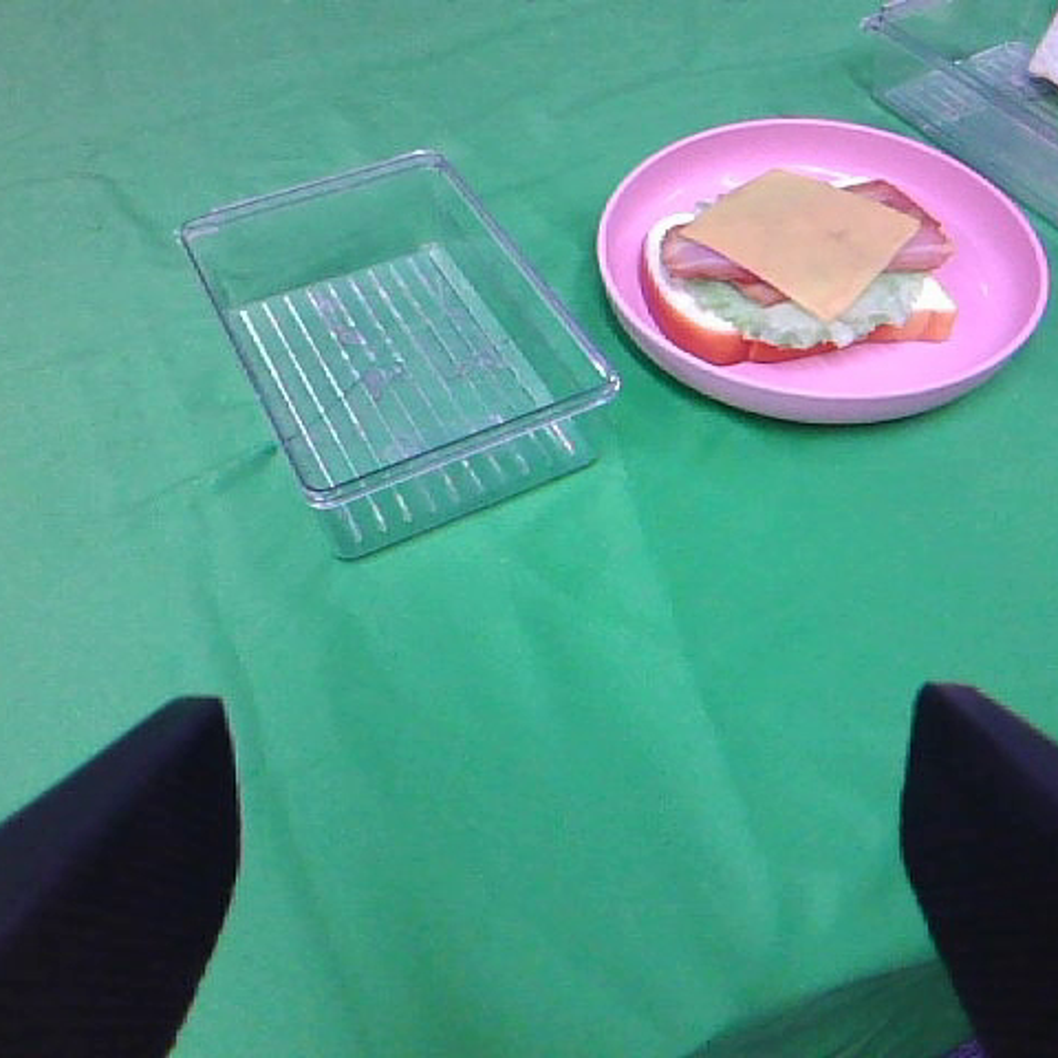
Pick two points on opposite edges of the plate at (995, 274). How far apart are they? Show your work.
Real size ≈ 20.8 cm
Opposite edges: (600, 271), (1048, 271)
Apparent size = 1048 - 600 = 448 px
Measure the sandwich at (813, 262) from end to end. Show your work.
Real size ≈ 14.5 cm
Opposite edges: (641, 276), (951, 251)
Apparent size = sqrt((951 - 641)^2 + (276 - 251)^2) = 311 px
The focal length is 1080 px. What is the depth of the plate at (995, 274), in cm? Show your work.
Depth = focal length * real size / apparent size = 1080 * 20.8 / 448 = 50.1 cm
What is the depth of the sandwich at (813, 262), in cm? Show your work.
Depth = focal length * real size / apparent size = 1080 * 14.5 / 311 = 50.4 cm
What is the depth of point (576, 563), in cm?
43.7
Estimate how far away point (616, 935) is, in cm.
34.4
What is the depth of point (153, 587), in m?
0.431
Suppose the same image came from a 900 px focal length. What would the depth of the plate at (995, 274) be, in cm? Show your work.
Depth = focal length * real size / apparent size = 900 * 20.8 / 448 = 41.8 cm
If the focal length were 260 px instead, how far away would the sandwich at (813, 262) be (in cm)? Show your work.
Depth = focal length * real size / apparent size = 260 * 14.5 / 311 = 12.1 cm
